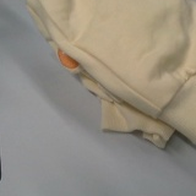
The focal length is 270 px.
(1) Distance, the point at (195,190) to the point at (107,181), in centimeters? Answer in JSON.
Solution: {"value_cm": 6}
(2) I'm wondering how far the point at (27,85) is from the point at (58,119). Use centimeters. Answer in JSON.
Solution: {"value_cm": 6}
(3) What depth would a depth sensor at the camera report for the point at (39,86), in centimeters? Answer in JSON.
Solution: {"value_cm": 28}
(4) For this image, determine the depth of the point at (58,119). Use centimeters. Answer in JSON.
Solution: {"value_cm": 25}
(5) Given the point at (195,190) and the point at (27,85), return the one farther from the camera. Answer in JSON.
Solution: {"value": "point at (27,85)"}
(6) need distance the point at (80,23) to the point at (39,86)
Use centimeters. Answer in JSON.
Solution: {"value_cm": 9}
